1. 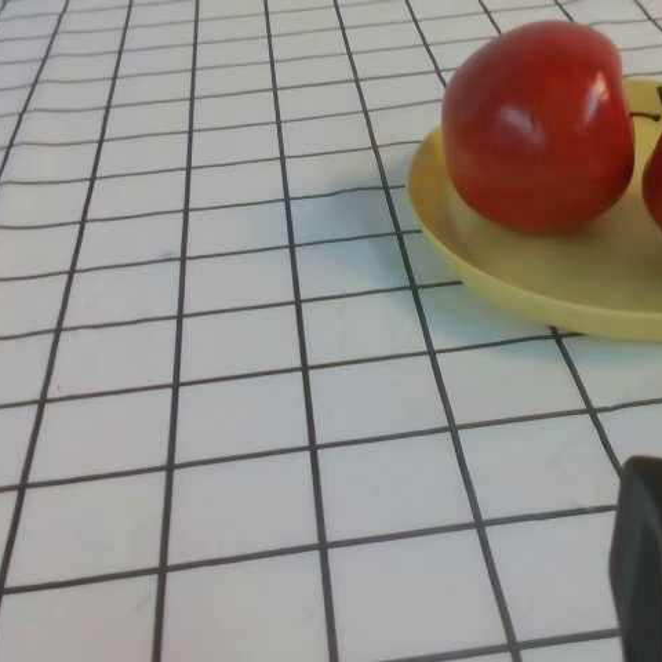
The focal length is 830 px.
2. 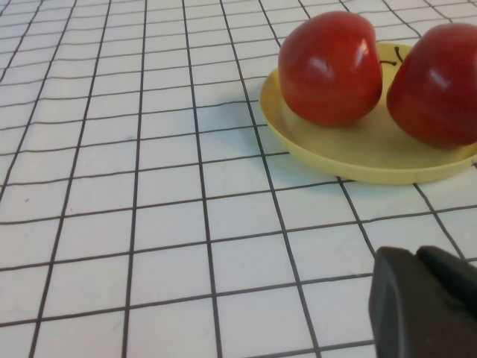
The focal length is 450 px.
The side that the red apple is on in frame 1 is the right.
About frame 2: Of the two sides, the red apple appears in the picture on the right.
